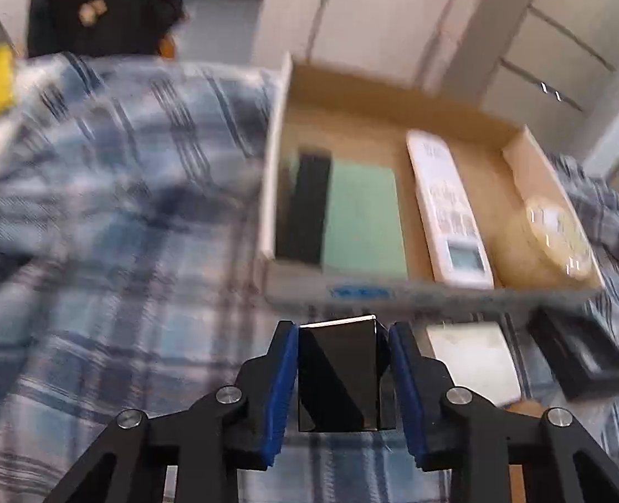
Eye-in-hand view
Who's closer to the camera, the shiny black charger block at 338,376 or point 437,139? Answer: shiny black charger block at 338,376
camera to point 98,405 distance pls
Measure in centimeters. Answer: 11.3
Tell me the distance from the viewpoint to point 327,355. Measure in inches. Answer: 4.3
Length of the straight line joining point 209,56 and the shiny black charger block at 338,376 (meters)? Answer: 2.376
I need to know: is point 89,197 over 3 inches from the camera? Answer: yes
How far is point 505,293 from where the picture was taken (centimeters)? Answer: 16.2
